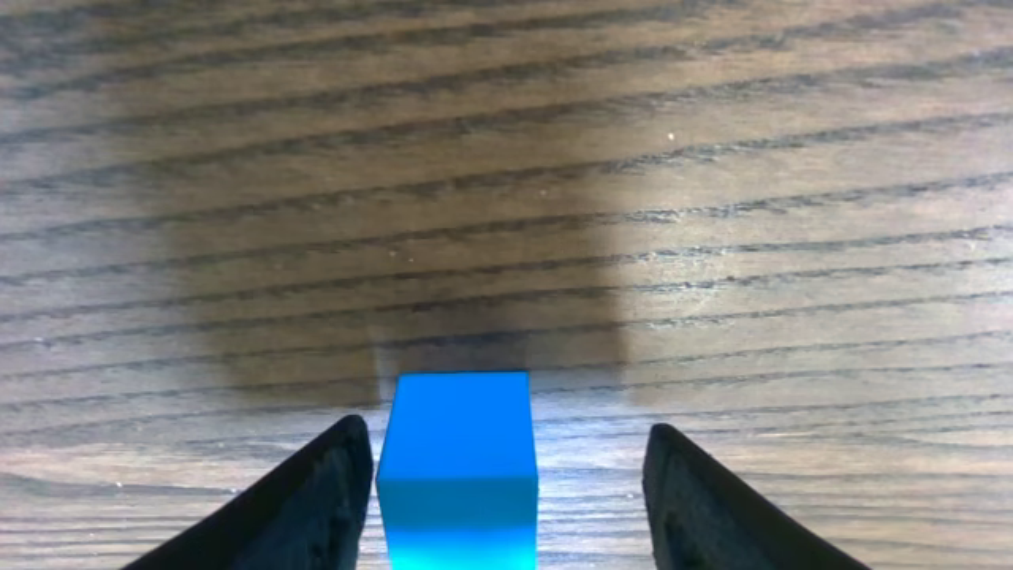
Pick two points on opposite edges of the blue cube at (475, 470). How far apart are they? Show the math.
Actual size ≈ 2.5 cm
Endpoints: (377, 470), (535, 470)
Size in the image = 535 - 377 = 158 px
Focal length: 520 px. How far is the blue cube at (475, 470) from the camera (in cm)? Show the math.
Depth = focal length * actual size / size in the image = 520 * 2.5 / 158 = 8.2 cm
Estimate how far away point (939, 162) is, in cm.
8.7
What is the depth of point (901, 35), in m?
0.078
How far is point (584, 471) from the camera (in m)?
0.080
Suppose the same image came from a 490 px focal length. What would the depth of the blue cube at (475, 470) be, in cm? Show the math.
Depth = focal length * actual size / size in the image = 490 * 2.5 / 158 = 7.8 cm
